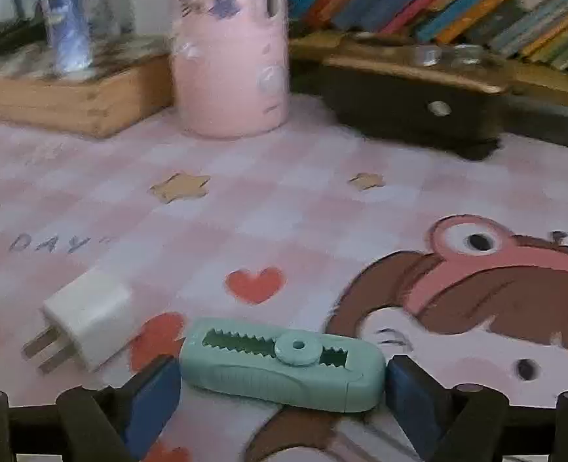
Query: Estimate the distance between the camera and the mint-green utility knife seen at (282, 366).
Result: approx. 0.135 metres
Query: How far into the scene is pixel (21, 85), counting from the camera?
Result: approx. 0.373 metres
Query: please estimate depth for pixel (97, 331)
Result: approx. 0.165 metres
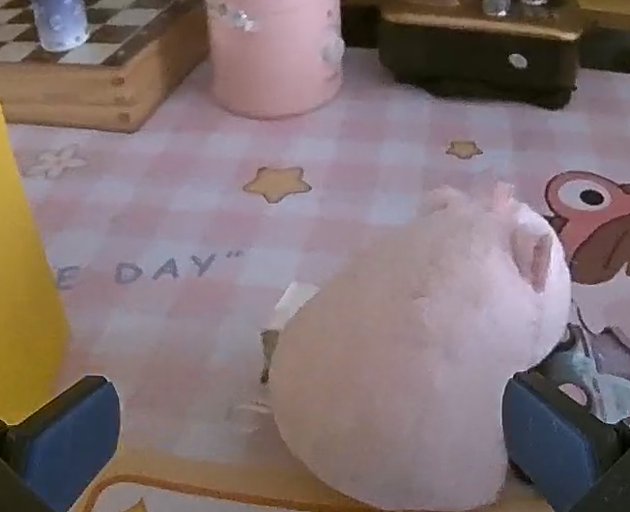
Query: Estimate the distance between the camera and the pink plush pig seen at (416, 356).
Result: approx. 0.194 metres
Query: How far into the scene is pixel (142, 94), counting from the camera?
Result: approx. 0.441 metres
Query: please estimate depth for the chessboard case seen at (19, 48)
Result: approx. 0.446 metres
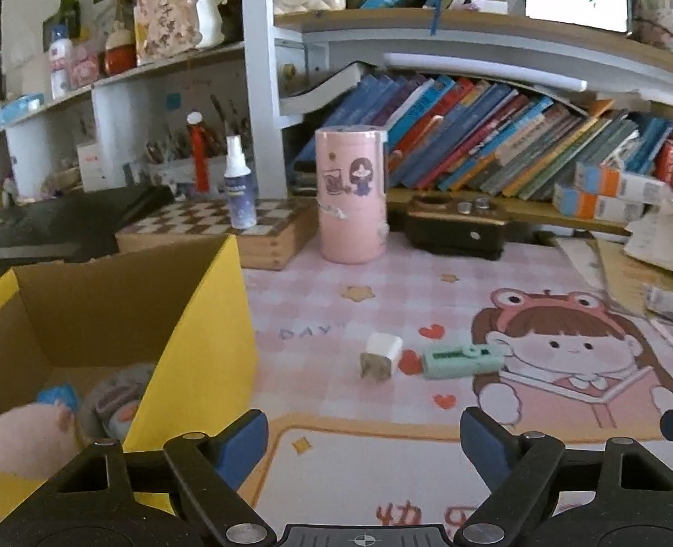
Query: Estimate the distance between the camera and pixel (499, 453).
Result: approx. 0.097 metres
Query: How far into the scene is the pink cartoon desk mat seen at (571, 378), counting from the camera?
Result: approx. 0.292 metres
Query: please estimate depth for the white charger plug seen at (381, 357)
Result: approx. 0.303 metres
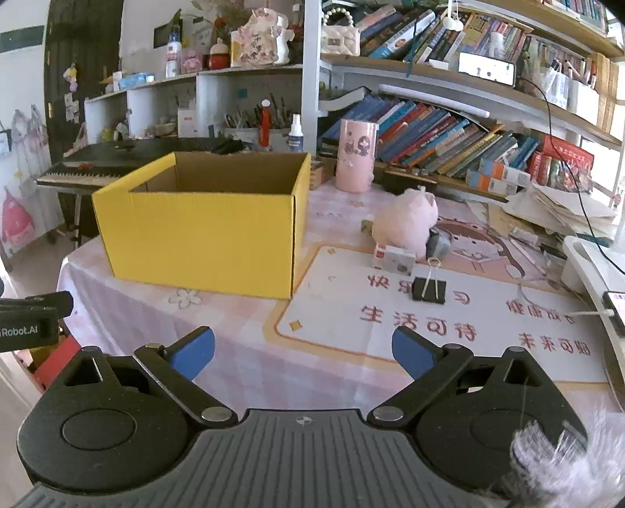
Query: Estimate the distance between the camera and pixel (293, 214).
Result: approx. 0.263 metres
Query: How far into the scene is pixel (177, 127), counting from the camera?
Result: approx. 1.020 metres
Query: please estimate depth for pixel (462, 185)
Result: approx. 0.669 metres
